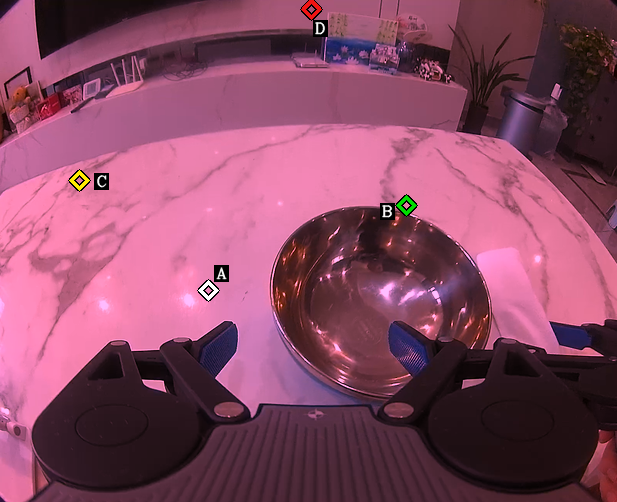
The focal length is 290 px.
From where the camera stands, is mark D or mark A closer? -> mark A
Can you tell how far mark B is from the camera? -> around 31.4 cm
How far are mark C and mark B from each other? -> around 48.4 cm
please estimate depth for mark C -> around 34.6 cm
